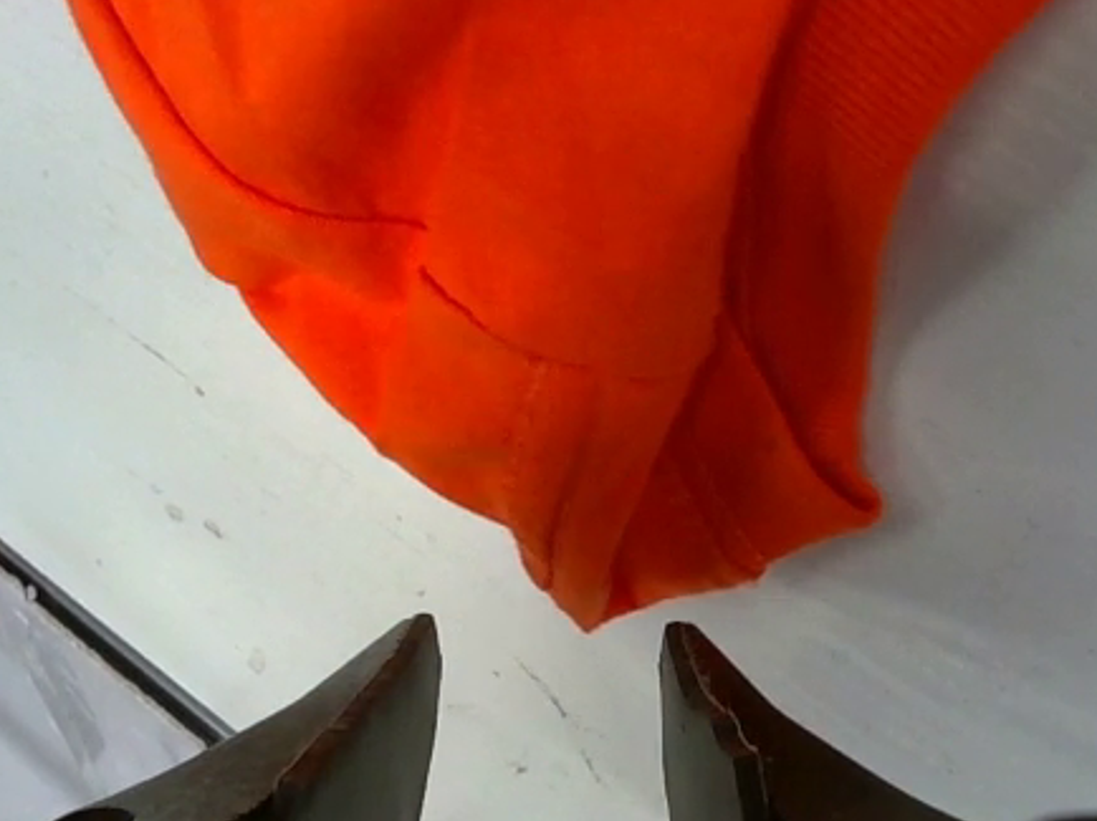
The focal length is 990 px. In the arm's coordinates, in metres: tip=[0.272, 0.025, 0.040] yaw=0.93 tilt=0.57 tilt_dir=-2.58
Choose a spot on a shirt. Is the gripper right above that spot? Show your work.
Shirt: at (615, 519)
Where the gripper would land: (576, 610)
Error right in the image ≈ 0.007 m
Error up in the image ≈ 0.022 m
Image right, in the arm's axes = (cos(yaw), sin(yaw)) = (cos(0.93), sin(0.93)) = (0.598, 0.802)
Image up, in the arm's axes = (-sin(yaw), cos(yaw)) = (-0.802, 0.598)
Move = error right × image right + error up × image up = 0.007 × (0.598, 0.802) + 0.022 × (-0.802, 0.598) = (-0.013, 0.019) m
Goal = tip + move = (0.272, 0.025) + (-0.013, 0.019) = (0.259, 0.044) m
Distance to move = √((-0.013)² + 0.019²) = 0.023 m
Lined up (within 0.02 m)? 0.023 ≥ 0.02, so no
